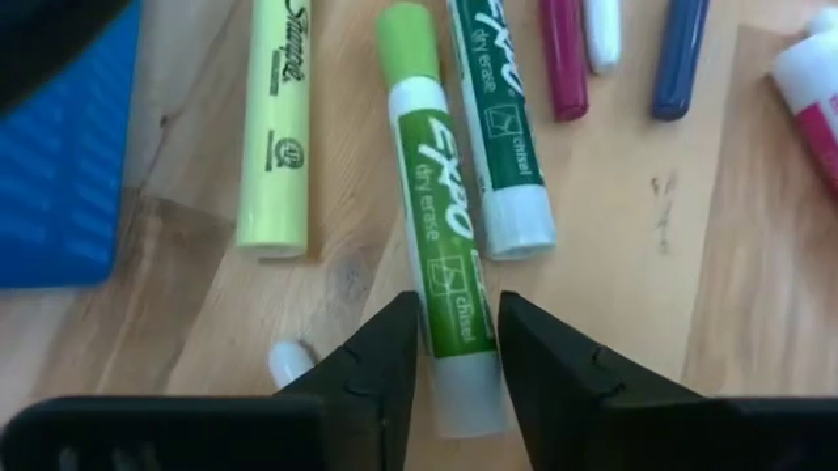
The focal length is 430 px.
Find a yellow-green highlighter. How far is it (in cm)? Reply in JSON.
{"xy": [271, 230], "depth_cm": 10.5}
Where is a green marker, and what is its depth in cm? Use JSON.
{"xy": [440, 228], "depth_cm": 10.5}
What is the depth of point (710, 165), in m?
0.128
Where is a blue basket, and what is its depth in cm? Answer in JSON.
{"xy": [66, 130], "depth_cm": 10.4}
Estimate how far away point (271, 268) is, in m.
0.120
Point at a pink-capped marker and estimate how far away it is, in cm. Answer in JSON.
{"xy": [566, 52], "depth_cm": 12.7}
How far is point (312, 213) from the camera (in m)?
0.124
